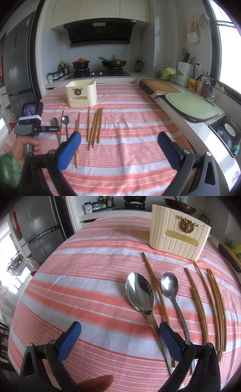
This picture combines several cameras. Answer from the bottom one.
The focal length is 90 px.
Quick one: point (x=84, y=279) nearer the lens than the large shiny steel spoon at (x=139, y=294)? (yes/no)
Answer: no
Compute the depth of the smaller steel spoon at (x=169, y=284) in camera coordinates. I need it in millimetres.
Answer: Approximately 136 millimetres.
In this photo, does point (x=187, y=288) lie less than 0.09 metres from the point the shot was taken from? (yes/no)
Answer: no
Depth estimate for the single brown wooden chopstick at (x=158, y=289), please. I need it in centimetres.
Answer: That's 14.7 centimetres.
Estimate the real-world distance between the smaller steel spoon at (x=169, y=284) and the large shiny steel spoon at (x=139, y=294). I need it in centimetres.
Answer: The distance is about 5.4 centimetres.
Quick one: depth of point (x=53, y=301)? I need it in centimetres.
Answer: Roughly 14.9 centimetres.
